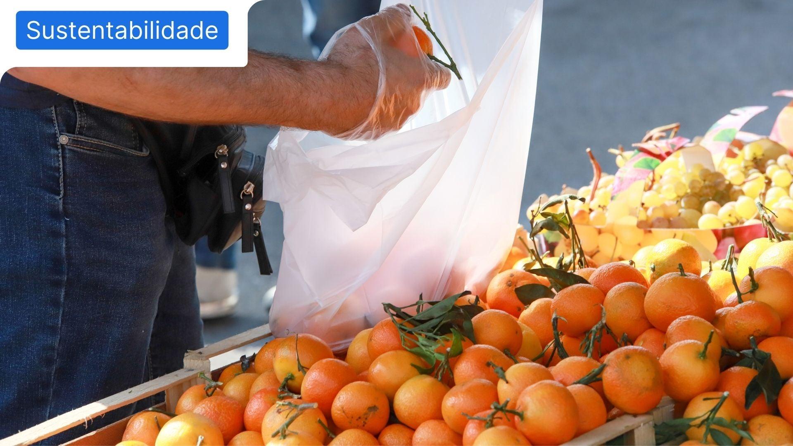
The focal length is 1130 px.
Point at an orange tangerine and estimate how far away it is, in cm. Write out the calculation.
Location: (678, 299)
Endpoints: (644, 304), (714, 294)
Size in pixels = sqrt((714 - 644)^2 + (304 - 294)^2) = 71 px
Physical size: about 6.2 cm
Distance from the camera = focal length * physical size / size in pixels = 1130 * 6.2 / 71 = 98.7 cm
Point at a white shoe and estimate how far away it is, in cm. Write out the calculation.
Location: (217, 291)
Endpoints: (212, 267), (220, 316)
Size in pixels = sqrt((220 - 212)^2 + (316 - 267)^2) = 50 px
Physical size: about 9.3 cm
Distance from the camera = focal length * physical size / size in pixels = 1130 * 9.3 / 50 = 210.2 cm
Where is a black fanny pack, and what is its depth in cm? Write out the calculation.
Location: (210, 184)
Endpoints: (166, 122), (272, 271)
Size in pixels = sqrt((272 - 166)^2 + (271 - 122)^2) = 183 px
Physical size: about 18.4 cm
Distance from the camera = focal length * physical size / size in pixels = 1130 * 18.4 / 183 = 113.6 cm
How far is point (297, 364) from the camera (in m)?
1.01
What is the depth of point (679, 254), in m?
1.11
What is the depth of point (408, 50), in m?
1.10
